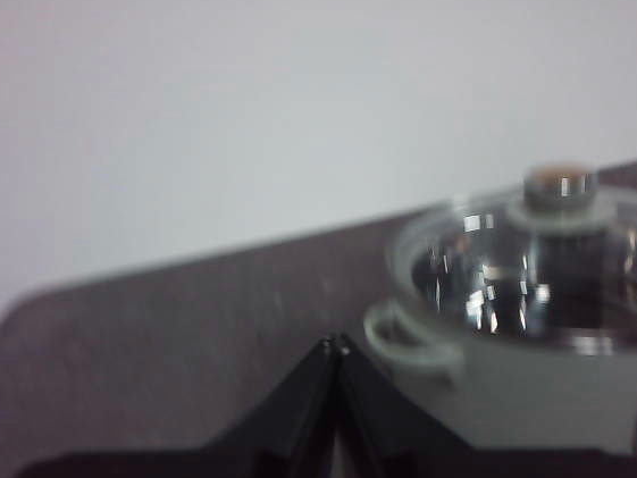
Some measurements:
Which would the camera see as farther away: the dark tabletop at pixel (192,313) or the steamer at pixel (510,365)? dark tabletop
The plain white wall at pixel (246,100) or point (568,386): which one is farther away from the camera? plain white wall at pixel (246,100)
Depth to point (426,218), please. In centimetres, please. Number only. 44.2
